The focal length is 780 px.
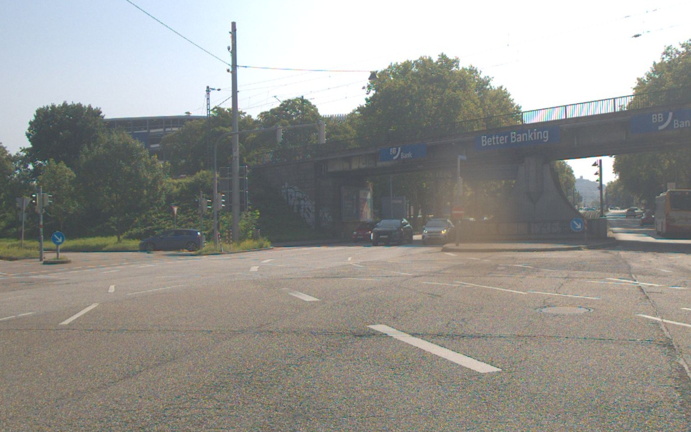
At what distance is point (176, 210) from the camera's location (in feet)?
184

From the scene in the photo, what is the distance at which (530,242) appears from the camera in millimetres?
38336

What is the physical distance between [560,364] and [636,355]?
3.11 ft

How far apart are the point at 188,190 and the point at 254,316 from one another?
60.0 meters

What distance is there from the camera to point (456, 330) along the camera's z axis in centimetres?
921

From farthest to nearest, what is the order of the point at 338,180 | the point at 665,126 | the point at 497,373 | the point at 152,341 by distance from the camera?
the point at 338,180 > the point at 665,126 > the point at 152,341 > the point at 497,373

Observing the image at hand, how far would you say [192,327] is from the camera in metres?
10.3

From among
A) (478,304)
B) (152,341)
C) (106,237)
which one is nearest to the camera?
(152,341)

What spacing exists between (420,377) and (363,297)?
6207 mm

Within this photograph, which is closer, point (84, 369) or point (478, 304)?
point (84, 369)

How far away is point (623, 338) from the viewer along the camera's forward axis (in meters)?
8.33

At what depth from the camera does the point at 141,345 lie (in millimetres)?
8919

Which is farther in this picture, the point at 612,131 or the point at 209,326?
the point at 612,131

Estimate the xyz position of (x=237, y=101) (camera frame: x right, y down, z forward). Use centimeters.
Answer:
(-644, -652, 4695)

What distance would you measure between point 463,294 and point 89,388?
295 inches

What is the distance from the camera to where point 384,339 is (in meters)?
8.66

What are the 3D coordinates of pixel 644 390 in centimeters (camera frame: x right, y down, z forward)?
(237, 132, 611)

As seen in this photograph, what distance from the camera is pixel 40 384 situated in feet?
23.5

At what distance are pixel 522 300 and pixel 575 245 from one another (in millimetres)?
24164

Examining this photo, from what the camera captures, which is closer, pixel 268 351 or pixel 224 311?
pixel 268 351

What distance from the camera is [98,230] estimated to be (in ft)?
241

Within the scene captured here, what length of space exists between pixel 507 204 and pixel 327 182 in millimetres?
19791

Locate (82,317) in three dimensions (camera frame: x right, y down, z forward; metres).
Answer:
(-3.90, 1.43, 11.77)
